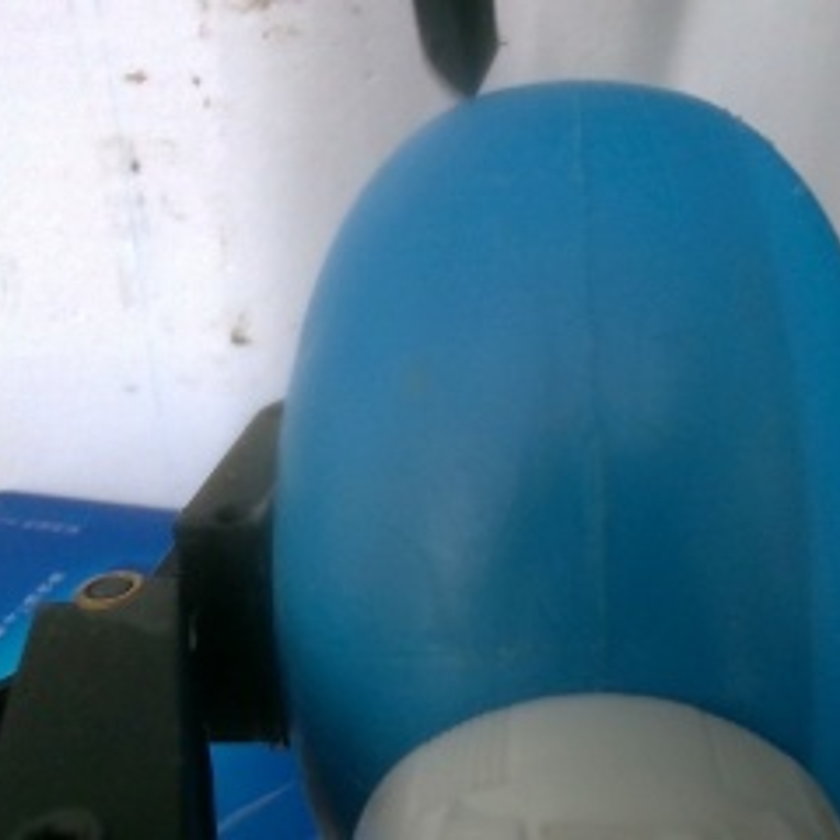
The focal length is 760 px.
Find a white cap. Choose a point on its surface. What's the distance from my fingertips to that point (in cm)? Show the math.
Where the fingertips would meet: at (534, 471), depth ≈ 11.4 cm
White cap: at (589, 764), depth ≈ 5.5 cm
Ahead = object depth − fingertip depth = 5.5 − 11.4 = -5.9 cm
Right of the fingertips ≈ -0.1 cm
Down from the fingertips ≈ 1.8 cm
Distance = √(ahead² + right² + down²) = √((-5.9)² + (-0.1)² + 1.8²) = 6.2 cm
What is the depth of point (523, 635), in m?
0.065
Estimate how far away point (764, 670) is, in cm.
6.5
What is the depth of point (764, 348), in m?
0.070
